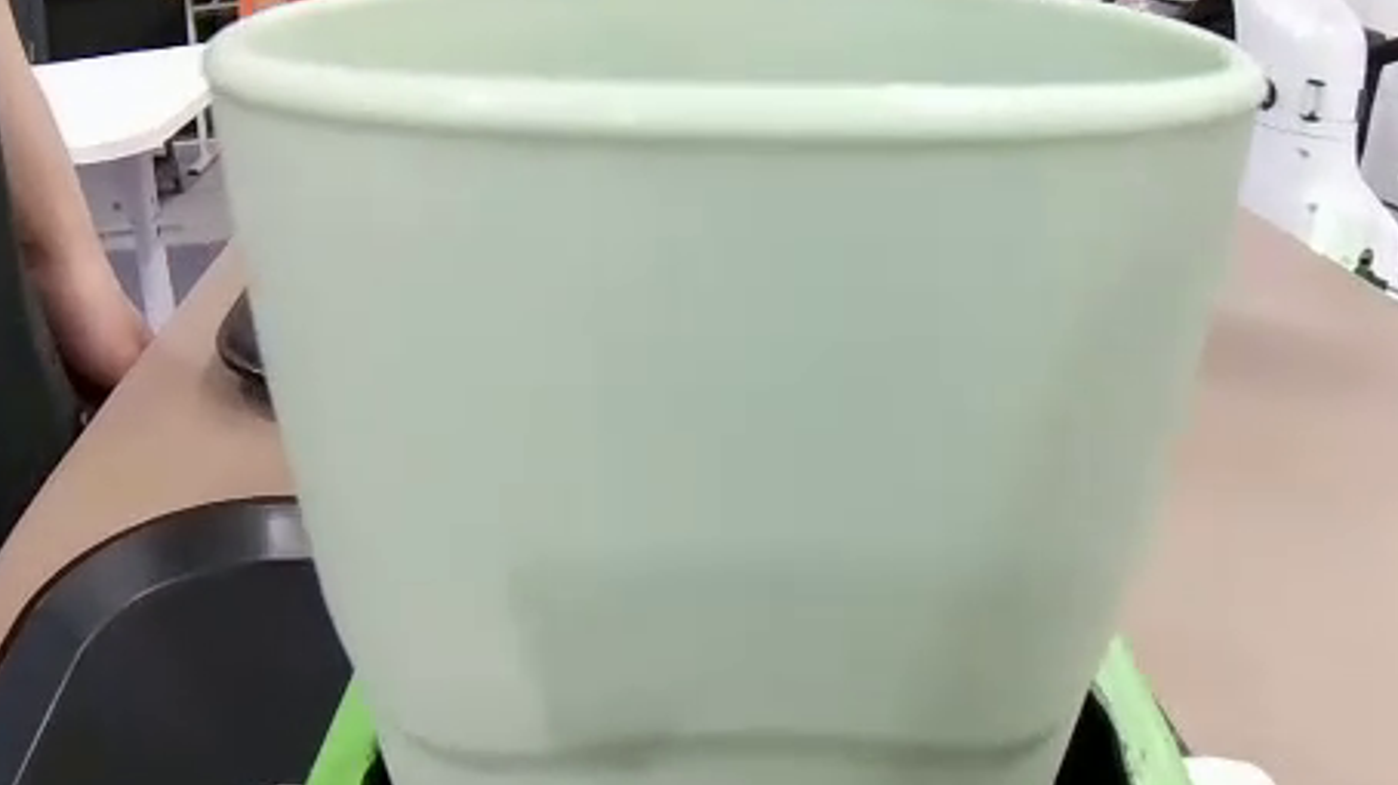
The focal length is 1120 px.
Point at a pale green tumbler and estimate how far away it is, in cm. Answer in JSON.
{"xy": [734, 321], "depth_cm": 5.7}
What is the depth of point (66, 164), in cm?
48.0
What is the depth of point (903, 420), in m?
0.061
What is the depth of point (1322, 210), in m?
0.799
